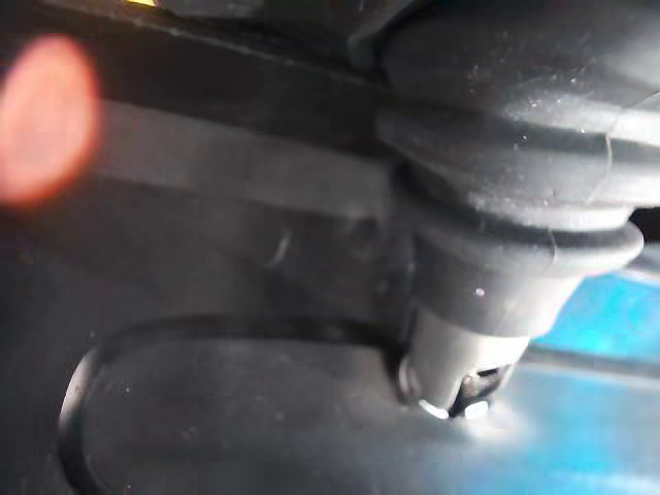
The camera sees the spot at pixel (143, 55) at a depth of one hundred twelve millimetres.
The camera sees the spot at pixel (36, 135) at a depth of one hundred fourteen millimetres.
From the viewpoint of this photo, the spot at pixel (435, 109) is sixty-seven millimetres away.
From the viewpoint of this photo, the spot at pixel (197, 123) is one hundred eighteen millimetres away.
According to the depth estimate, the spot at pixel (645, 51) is sixty-two millimetres from the camera.
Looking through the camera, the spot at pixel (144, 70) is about one hundred fourteen millimetres away.
